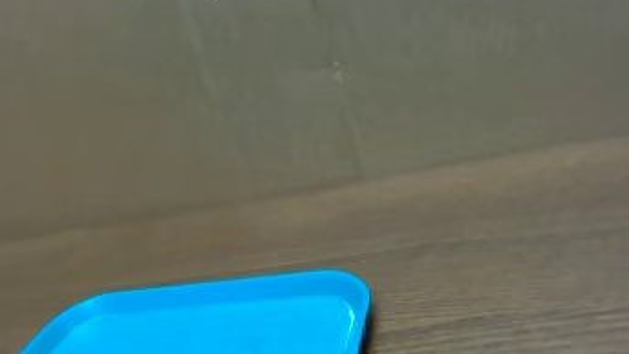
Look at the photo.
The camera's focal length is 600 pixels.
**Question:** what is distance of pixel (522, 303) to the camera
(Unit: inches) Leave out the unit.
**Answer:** 15.3

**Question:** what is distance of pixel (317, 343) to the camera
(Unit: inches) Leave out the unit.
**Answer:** 15.9

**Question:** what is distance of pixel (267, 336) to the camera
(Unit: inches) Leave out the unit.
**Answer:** 16.8

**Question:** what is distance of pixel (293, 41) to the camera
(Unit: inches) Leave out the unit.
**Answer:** 24.1

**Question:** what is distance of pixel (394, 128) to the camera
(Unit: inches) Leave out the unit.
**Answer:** 24.6

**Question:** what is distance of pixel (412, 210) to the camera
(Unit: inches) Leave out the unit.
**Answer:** 21.8

